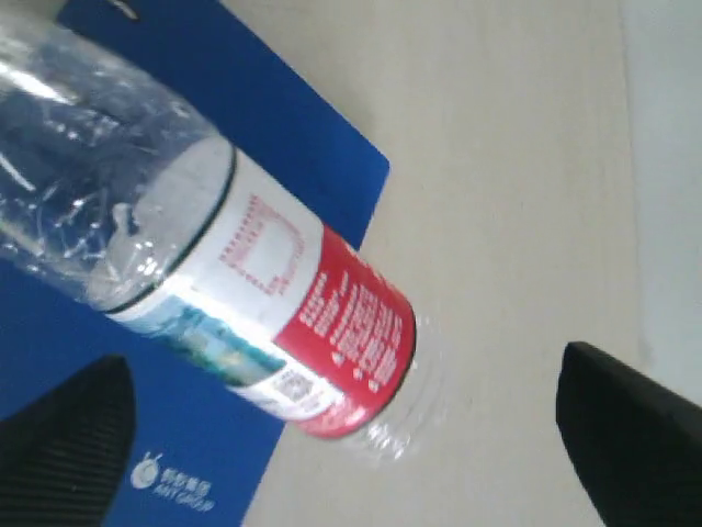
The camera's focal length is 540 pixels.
gripper advance needed to reach the bottle @ (133, 209):
23 mm
horizontal and vertical TCP correction for the bottle @ (133, 209):
left: 51 mm, then up: 34 mm
the blue binder @ (203, 445) offset left or right of the fingertips:
left: 22 mm
